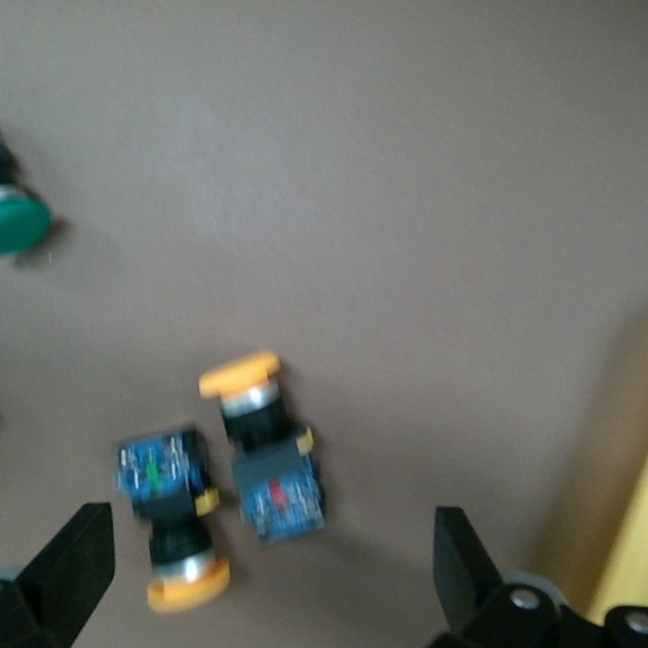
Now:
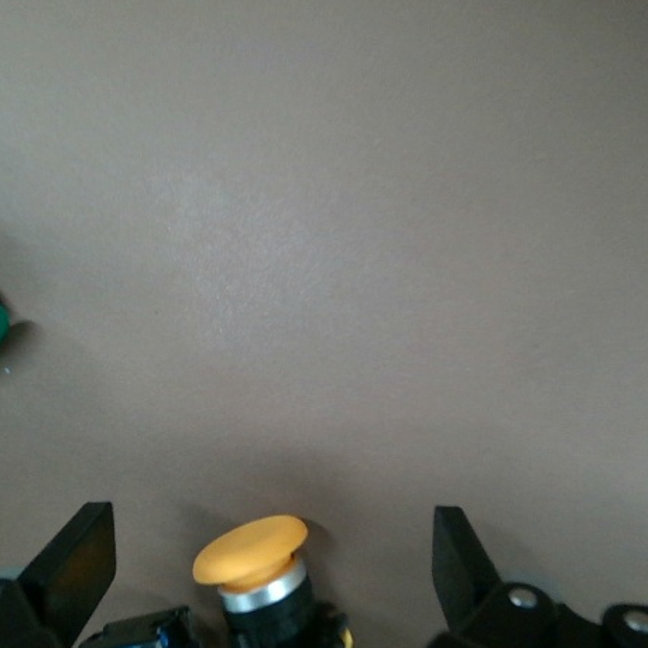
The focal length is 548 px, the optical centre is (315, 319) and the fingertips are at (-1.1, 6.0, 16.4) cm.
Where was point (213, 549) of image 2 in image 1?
[213, 371]
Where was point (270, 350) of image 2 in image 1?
[252, 239]
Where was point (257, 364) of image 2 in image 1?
[243, 250]
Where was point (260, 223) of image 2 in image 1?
[242, 140]
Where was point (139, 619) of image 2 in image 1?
[159, 430]
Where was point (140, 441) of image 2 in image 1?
[156, 307]
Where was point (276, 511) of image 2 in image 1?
[257, 349]
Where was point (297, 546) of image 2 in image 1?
[273, 371]
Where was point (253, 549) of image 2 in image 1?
[241, 369]
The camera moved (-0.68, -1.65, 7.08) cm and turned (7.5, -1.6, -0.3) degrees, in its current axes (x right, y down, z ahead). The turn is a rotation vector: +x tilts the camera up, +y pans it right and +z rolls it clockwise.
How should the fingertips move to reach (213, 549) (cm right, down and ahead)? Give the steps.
In image 1: (213, 371)
Lens distortion: small
Corrected for the turn = (213, 371) rotated by (-7.5, 1.6, 0.3) degrees = (226, 444)
Disparity in y = 444 - 549 = -105 px
Pixels from centre = 444 - 319 = 125 px
Depth = (focal length · move down - pixels from centre · move ahead) / disparity = (548 · (-1.65) - 125 · 7.08) / (-105) = (-904.2 - 885) / (-105) = -1789.2 / (-105) = 17.0 cm
Right of the camera = (x - centre x) · depth / focal length = (213 - 315) · 17.0 / 548 = -3.2 cm
Down from the camera = (y - centre y) · depth / focal length = (549 - 319) · 17.0 / 548 = 7.1 cm
Offset = (right, down, depth) - fingertips = (-3.2, 7.1, 17.0) - (-1.1, 6.0, 16.4) = (-2.1, 1.1, 0.6) cm
Between the fingers? maybe
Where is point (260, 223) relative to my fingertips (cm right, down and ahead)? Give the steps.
In image 1: (242, 140)
Lens distortion: small
Corrected for the turn = (242, 140) rotated by (-7.5, 1.6, 0.3) degrees = (260, 217)
Disparity in y = 217 - 223 = -6 px, too small to triangulate
Depth ≈ 20.9 cm
Right of the camera = (x - centre x) · depth / focal length = (260 - 315) · 20.9 / 548 = -2.1 cm
Down from the camera = (y - centre y) · depth / focal length = (223 - 319) · 20.9 / 548 = -3.7 cm
Offset = (right, down, depth) - fingertips = (-2.1, -3.7, 20.9) - (-1.1, 6.0, 16.4) = (-1.0, -9.7, 4.5) cm
Between the fingers? no
